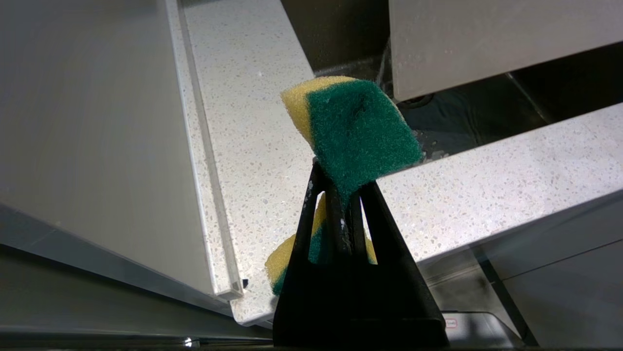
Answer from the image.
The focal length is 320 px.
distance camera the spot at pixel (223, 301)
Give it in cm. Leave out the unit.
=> 24.0
